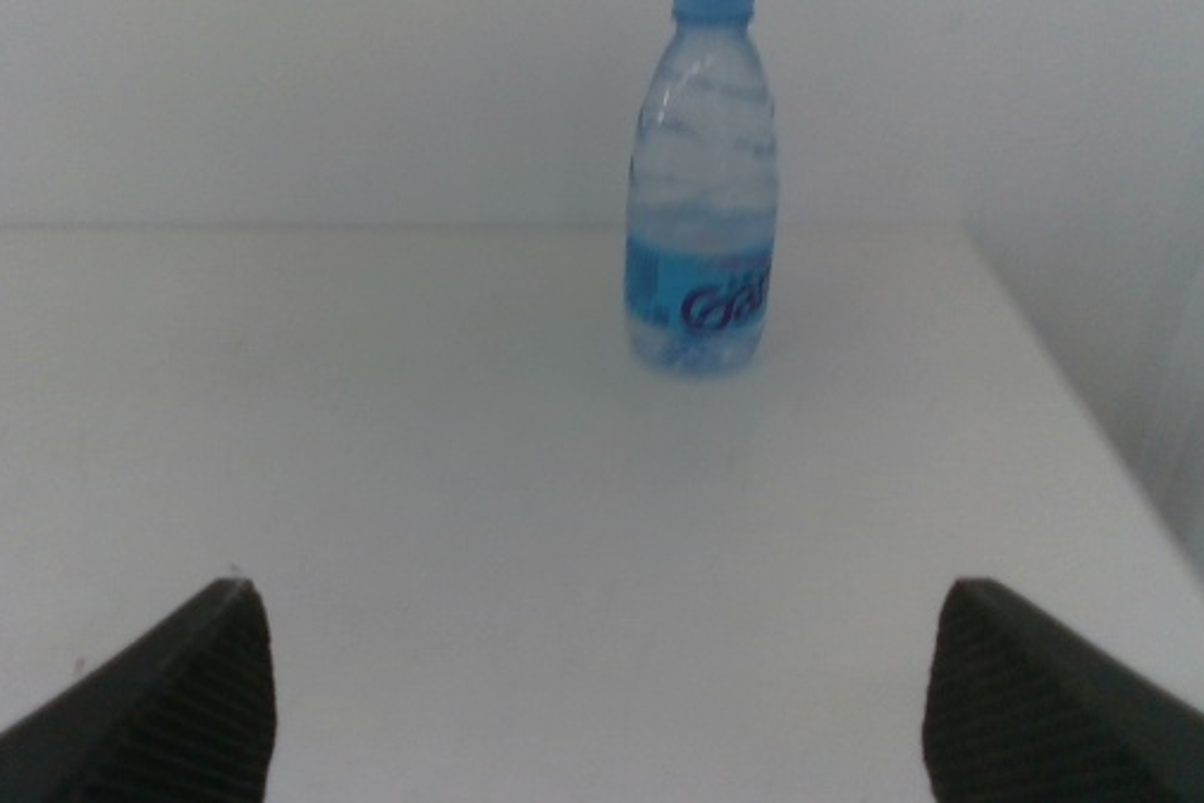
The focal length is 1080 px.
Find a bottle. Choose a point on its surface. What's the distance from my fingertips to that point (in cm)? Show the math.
Where the fingertips would meet: at (595, 669), depth ≈ 11.9 cm
Bottle: at (701, 213), depth ≈ 44.4 cm
Forward = object depth − fingertip depth = 44.4 − 11.9 = 32.5 cm
Right of the fingertips ≈ 6.3 cm
Down from the fingertips ≈ -10.0 cm
Straight-line distance = √(forward² + right² + down²) = √(32.5² + 6.3² + (-10.0)²) = 34.6 cm
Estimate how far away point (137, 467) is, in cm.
43.1
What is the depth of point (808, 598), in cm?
36.2
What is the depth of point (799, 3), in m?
0.560
